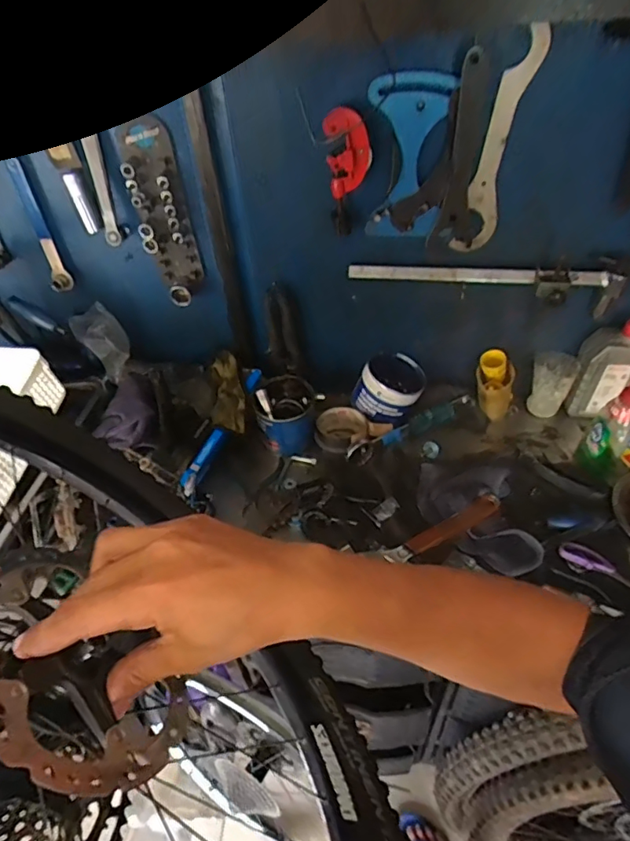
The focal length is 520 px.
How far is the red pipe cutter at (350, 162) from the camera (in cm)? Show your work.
Edges: (336, 108), (349, 234)
Actual span parallel to the image plane ≈ 16.5 cm
Span in the image = √((349 - 336)² + (234 - 108)²) = 127 px
Distance = focal length · actual span / span in the image = 520 · 16.5 / 127 = 67.6 cm
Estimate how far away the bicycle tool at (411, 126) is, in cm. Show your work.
Edges: (413, 69), (411, 236)
Actual span parallel to the image plane ≈ 21.5 cm
Span in the image = √((413 - 411)² + (236 - 69)²) = 167 px
Distance = focal length · actual span / span in the image = 520 · 21.5 / 167 = 66.9 cm
